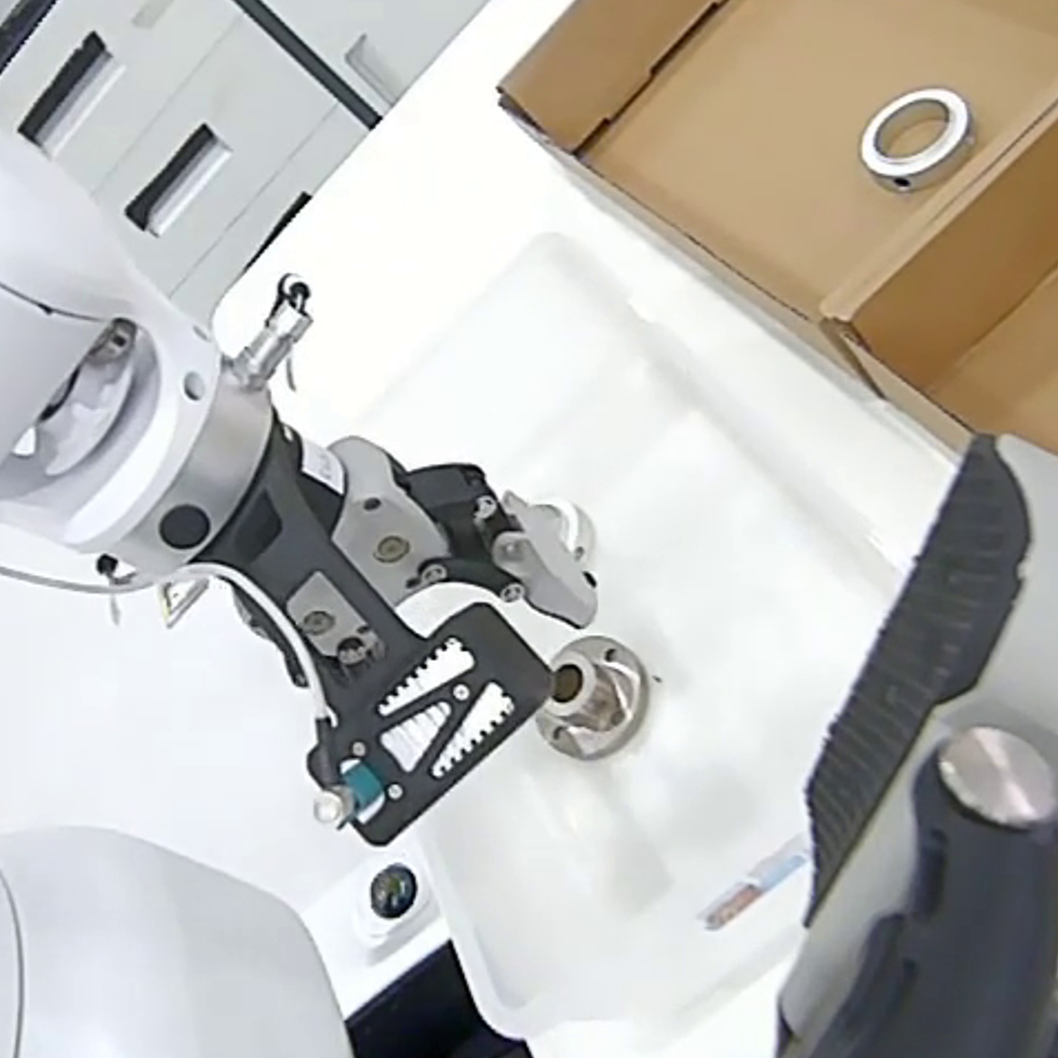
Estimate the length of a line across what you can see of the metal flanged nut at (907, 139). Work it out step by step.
Actual size ≈ 5.7 cm
Edge pixels: (866, 170), (961, 101)
Apparent size = √((961 − 866)² + (170 − 101)²) = 117 px
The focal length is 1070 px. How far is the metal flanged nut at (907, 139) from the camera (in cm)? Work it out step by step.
Distance from the camera = focal length × actual size / apparent size = 1070 × 5.7 / 117 = 52.1 cm
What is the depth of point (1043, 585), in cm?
8.0
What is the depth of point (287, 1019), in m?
0.529
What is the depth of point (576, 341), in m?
0.599
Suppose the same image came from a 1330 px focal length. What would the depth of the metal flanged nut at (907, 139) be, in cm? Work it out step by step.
Distance from the camera = focal length × actual size / apparent size = 1330 × 5.7 / 117 = 64.8 cm
